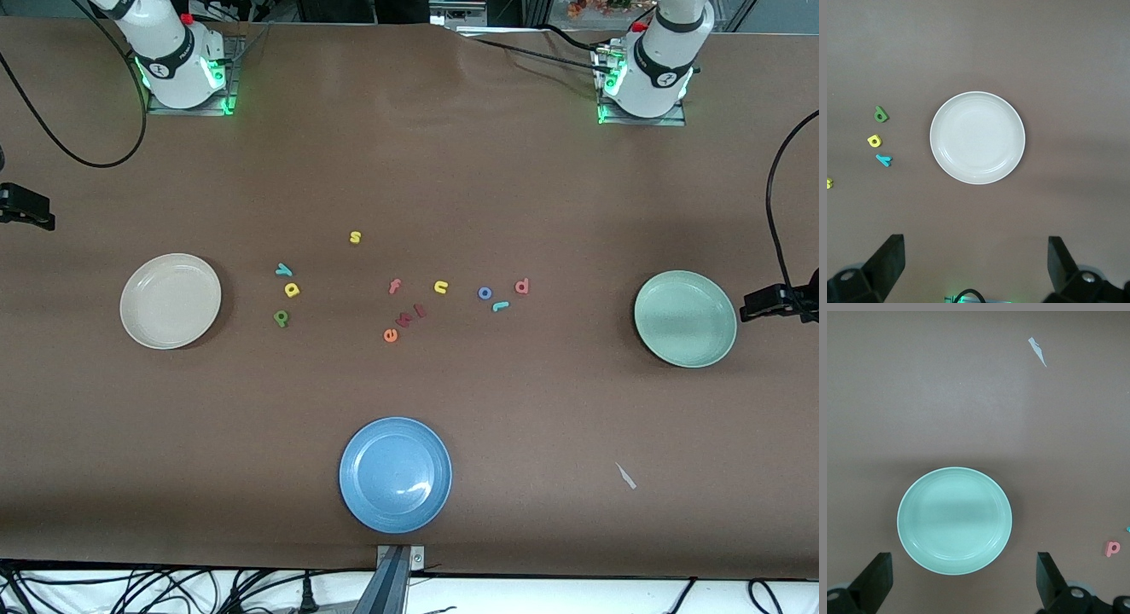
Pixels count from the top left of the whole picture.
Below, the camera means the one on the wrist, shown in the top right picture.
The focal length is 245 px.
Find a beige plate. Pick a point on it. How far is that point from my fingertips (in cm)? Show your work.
Where the fingertips would meet: at (978, 241), depth ≈ 16.4 cm
Beige plate: at (977, 138), depth ≈ 52.9 cm
Ahead = object depth - fingertip depth = 52.9 - 16.4 = 36.5 cm
Right of the fingertips ≈ -2.6 cm
Down from the fingertips ≈ -9.0 cm
Total distance = √(ahead² + right² + down²) = √(36.5² + (-2.6)² + (-9.0)²) = 37.7 cm
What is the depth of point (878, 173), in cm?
56.8
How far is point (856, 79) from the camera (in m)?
0.509
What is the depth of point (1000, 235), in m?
0.600
